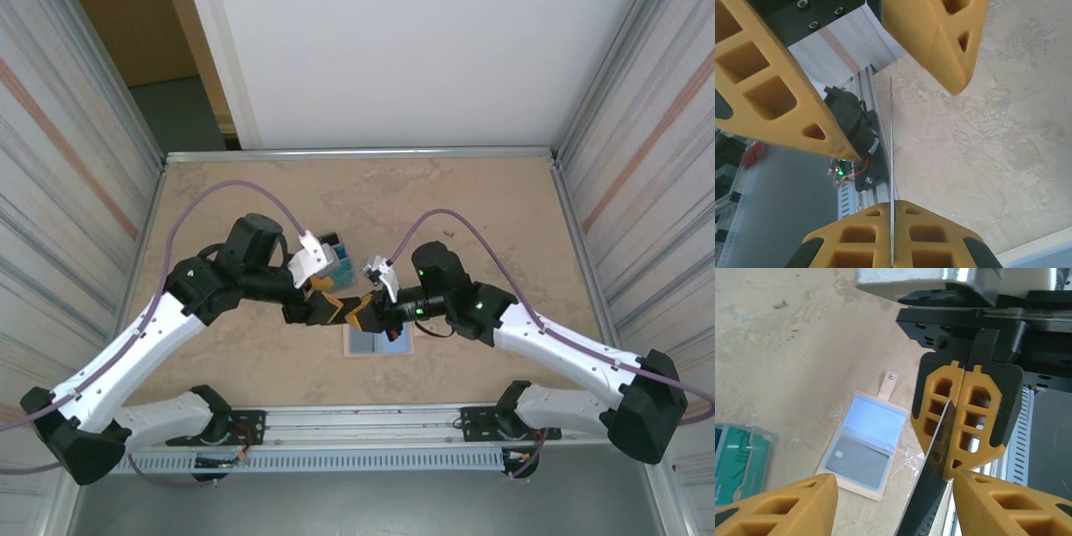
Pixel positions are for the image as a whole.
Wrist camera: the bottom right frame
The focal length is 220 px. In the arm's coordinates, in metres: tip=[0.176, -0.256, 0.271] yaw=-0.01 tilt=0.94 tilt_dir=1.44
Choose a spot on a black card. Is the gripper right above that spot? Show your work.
Black card: pixel (929, 491)
Where the gripper would land: (863, 501)
Offset right in the picture ~ 0.021 m
Offset up in the picture ~ -0.004 m
Picture right, in the arm's axes = (cos(yaw), sin(yaw)) = (cos(-0.01), sin(-0.01)) = (1.000, -0.010)
Picture up, in the arm's axes = (-sin(yaw), cos(yaw)) = (0.010, 1.000)
Move = offset right * picture right + offset up * picture up = 0.021 * (1.000, -0.010) + (-0.004) * (0.010, 1.000) = (0.021, -0.004) m
Target = tip + move = (0.176, -0.256) + (0.021, -0.004) = (0.197, -0.260) m
Length of the move = sqrt(0.021**2 + (-0.004)**2) = 0.021 m
Lined up (within 0.02 m)? 0.021 >= 0.02, so no
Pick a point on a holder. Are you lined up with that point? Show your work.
Holder: pixel (863, 443)
Where the gripper would land: (863, 501)
Offset right in the picture ~ -0.007 m
Offset up in the picture ~ 0.084 m
Picture right, in the arm's axes = (cos(yaw), sin(yaw)) = (cos(-0.01), sin(-0.01)) = (1.000, -0.010)
Picture up, in the arm's axes = (-sin(yaw), cos(yaw)) = (0.010, 1.000)
Move = offset right * picture right + offset up * picture up = -0.007 * (1.000, -0.010) + 0.084 * (0.010, 1.000) = (-0.006, 0.084) m
Target = tip + move = (0.176, -0.256) + (-0.006, 0.084) = (0.170, -0.172) m
Length of the move = sqrt((-0.006)**2 + 0.084**2) = 0.084 m
Lined up (within 0.02 m)? 0.084 >= 0.02, so no
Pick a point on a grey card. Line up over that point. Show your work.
Grey card: pixel (857, 463)
Where the gripper would land: (863, 501)
Offset right in the picture ~ -0.014 m
Offset up in the picture ~ 0.053 m
Picture right, in the arm's axes = (cos(yaw), sin(yaw)) = (cos(-0.01), sin(-0.01)) = (1.000, -0.010)
Picture up, in the arm's axes = (-sin(yaw), cos(yaw)) = (0.010, 1.000)
Move = offset right * picture right + offset up * picture up = -0.014 * (1.000, -0.010) + 0.053 * (0.010, 1.000) = (-0.013, 0.053) m
Target = tip + move = (0.176, -0.256) + (-0.013, 0.053) = (0.163, -0.203) m
Length of the move = sqrt((-0.013)**2 + 0.053**2) = 0.055 m
Lined up to begin with (within 0.02 m)? 0.055 >= 0.02, so no
